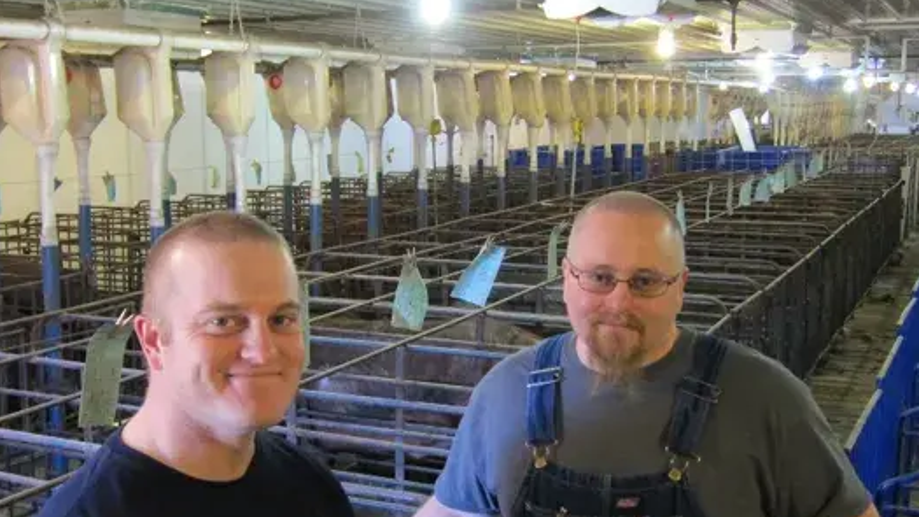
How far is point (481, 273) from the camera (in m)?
5.566
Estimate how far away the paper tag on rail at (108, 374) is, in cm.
379.9
